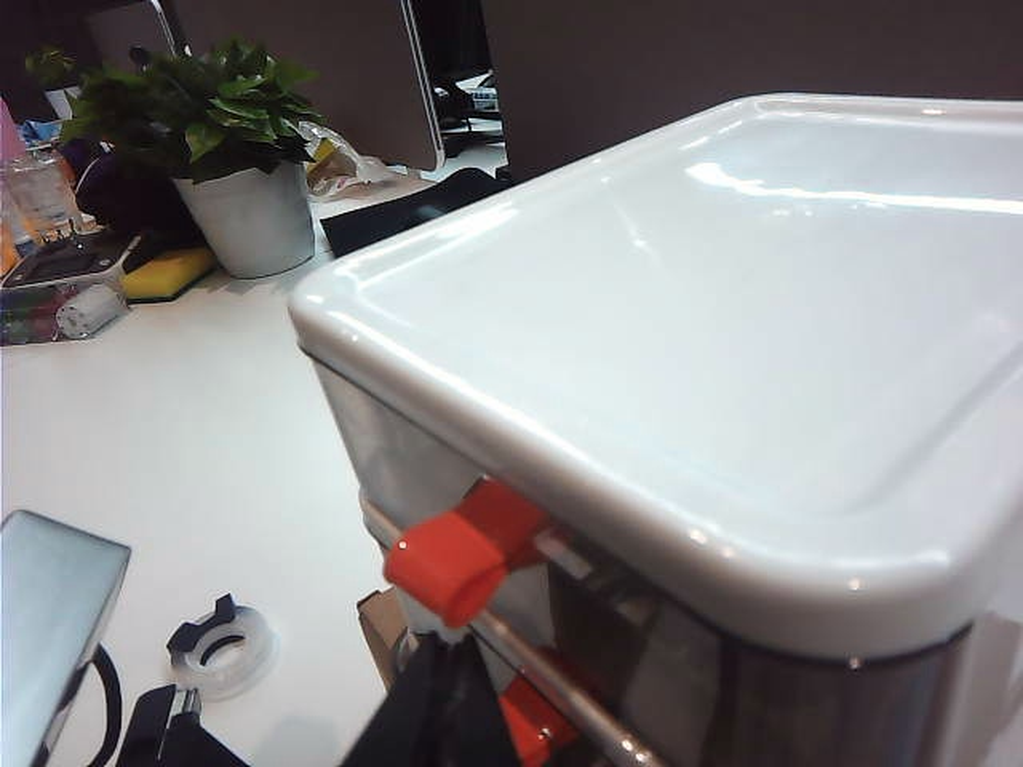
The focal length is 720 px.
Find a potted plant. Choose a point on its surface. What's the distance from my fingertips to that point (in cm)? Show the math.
Where the fingertips would meet: pixel (452, 664), depth ≈ 9.6 cm
Potted plant: pixel (211, 120), depth ≈ 75.5 cm
Forward = object depth - fingertip depth = 75.5 - 9.6 = 65.9 cm
Right of the fingertips ≈ -31.0 cm
Down from the fingertips ≈ -30.7 cm
Distance = √(forward² + right² + down²) = √(65.9² + (-31.0)² + (-30.7)²) = 79.0 cm
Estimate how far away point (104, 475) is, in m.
0.57
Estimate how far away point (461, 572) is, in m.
0.10
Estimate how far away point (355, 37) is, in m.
1.12
